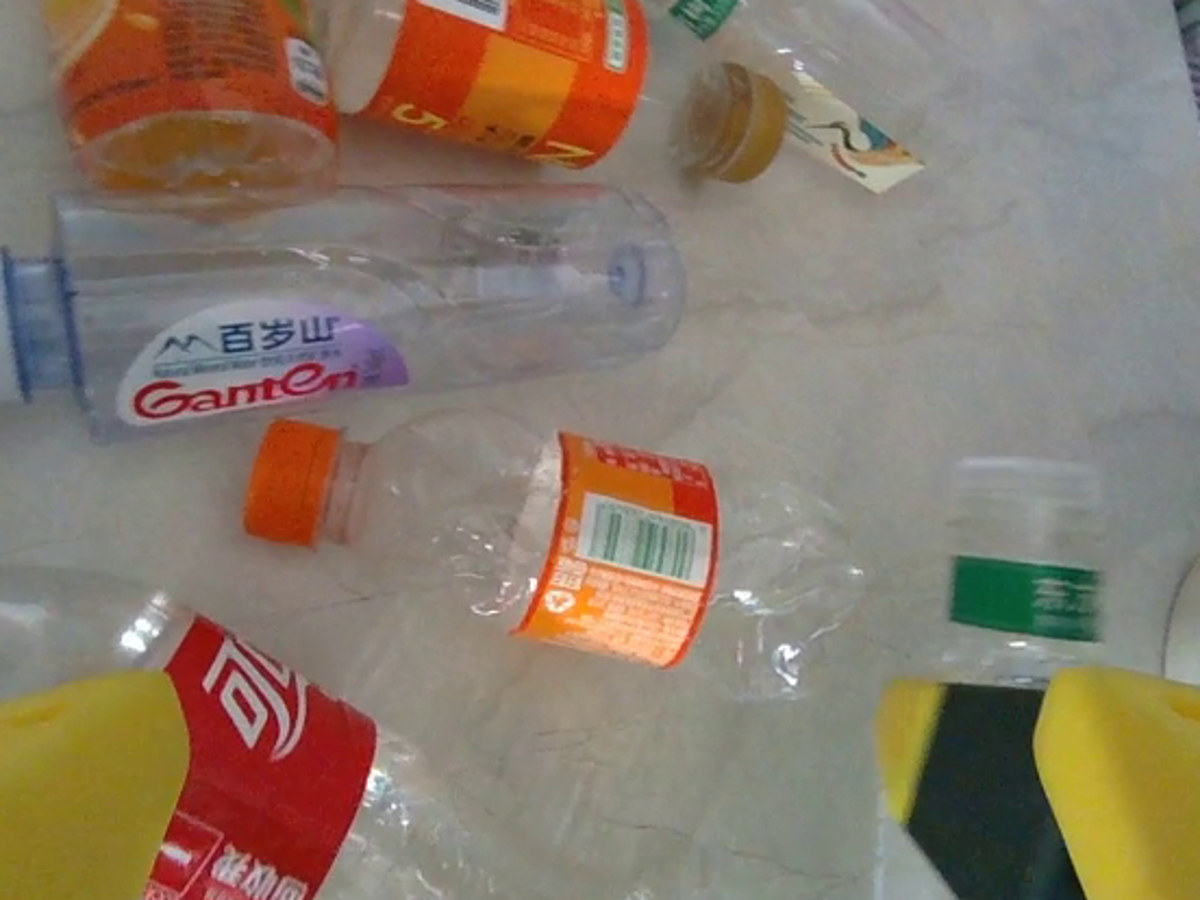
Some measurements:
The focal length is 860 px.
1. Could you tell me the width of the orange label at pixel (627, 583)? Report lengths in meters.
about 0.040 meters
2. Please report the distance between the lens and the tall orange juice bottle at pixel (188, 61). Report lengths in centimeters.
about 17.8 centimeters
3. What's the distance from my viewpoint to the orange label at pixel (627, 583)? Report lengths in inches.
about 7.9 inches
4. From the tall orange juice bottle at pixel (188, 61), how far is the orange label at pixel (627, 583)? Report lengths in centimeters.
about 14.9 centimeters
